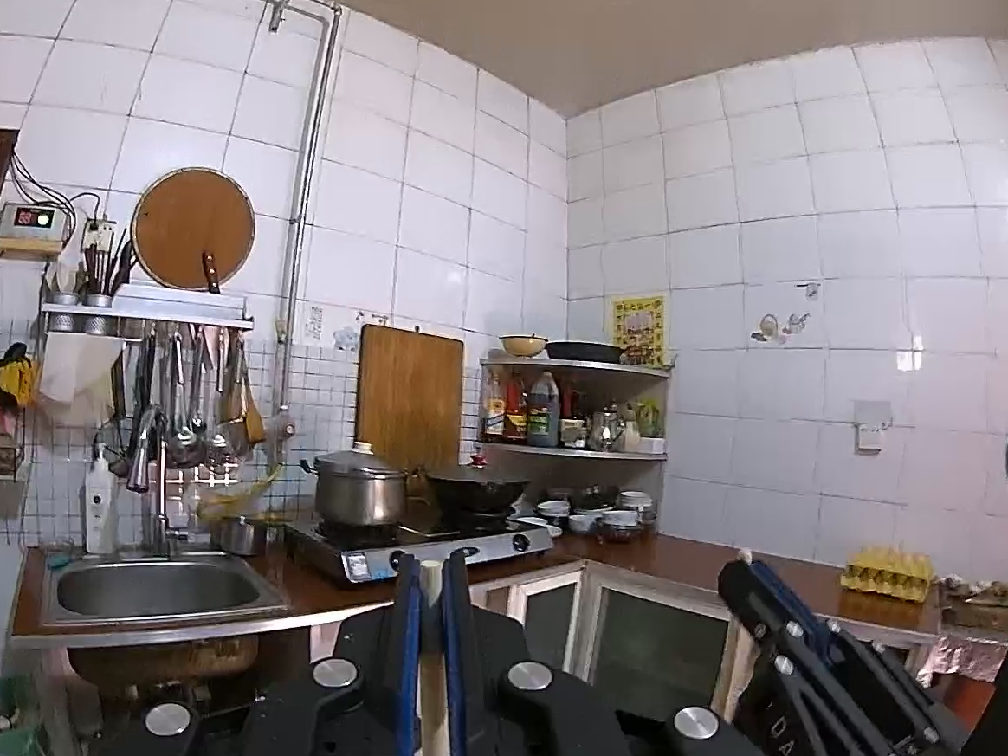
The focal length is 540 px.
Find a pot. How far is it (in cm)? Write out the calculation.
Position in the image: (355, 487)
Opposite edges: (316, 484), (405, 484)
Size in the image = 405 - 316 = 89 px
Actual size ~ 22.4 cm
Distance from the camera = focal length * actual size / size in the image = 540 * 22.4 / 89 = 135.9 cm
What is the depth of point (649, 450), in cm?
190.0
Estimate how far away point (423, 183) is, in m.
1.81
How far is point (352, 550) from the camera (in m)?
1.18
